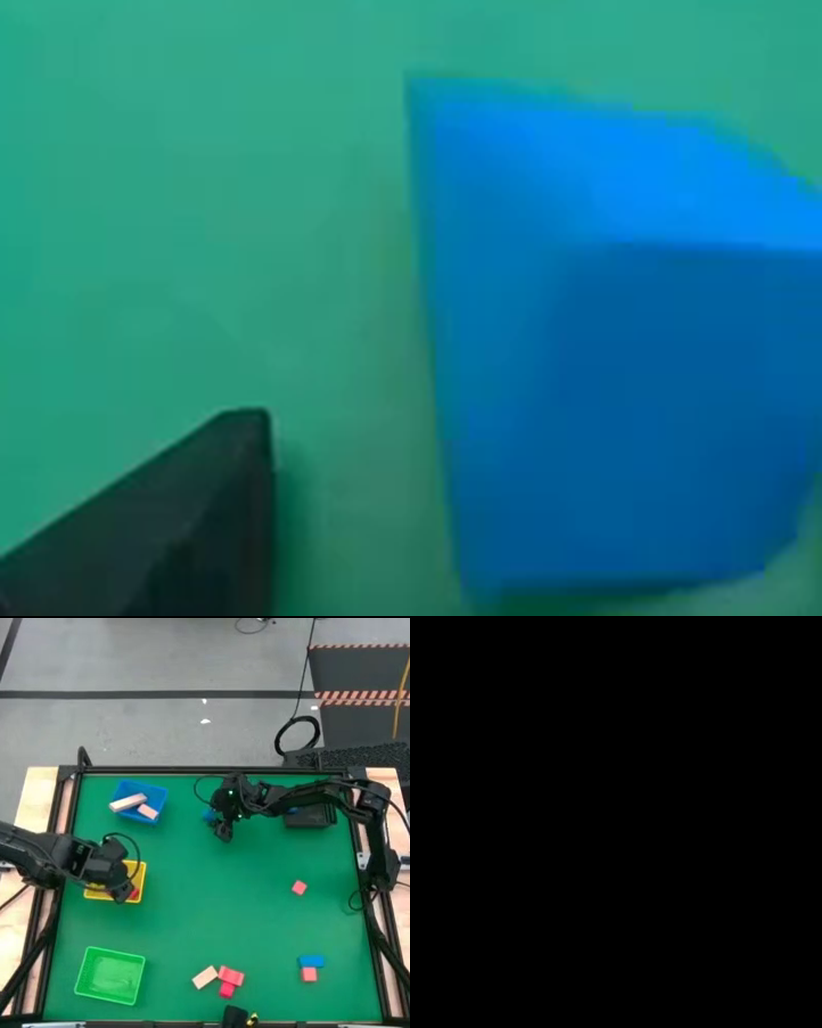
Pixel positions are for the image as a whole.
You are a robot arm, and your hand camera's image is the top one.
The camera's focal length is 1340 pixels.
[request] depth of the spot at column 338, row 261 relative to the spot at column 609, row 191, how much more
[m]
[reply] About 0.021 metres.
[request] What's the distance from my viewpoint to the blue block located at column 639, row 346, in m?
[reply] I'd say 0.096 metres.
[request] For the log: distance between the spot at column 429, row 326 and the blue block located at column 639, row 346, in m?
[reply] About 0.026 metres.
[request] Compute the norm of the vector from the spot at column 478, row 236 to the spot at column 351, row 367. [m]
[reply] About 0.020 metres apart.
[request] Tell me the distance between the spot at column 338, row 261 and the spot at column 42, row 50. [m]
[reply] approx 0.038 metres
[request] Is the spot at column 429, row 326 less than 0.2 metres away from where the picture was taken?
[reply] Yes
